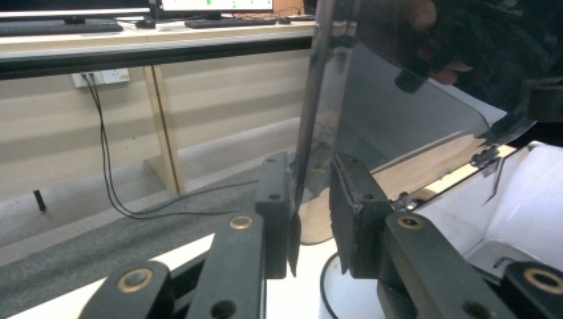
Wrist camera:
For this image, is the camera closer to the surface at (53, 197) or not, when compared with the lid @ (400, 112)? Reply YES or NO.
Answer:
NO
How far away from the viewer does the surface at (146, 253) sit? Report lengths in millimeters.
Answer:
approx. 1108 mm
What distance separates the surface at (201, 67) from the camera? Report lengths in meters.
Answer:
approx. 1.212 m
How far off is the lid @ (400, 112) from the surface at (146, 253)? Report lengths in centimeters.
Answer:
approx. 118.4 cm
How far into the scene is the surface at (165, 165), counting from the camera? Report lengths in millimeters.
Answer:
approx. 1309 mm
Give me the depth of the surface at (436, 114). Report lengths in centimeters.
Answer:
approx. 17.8 cm
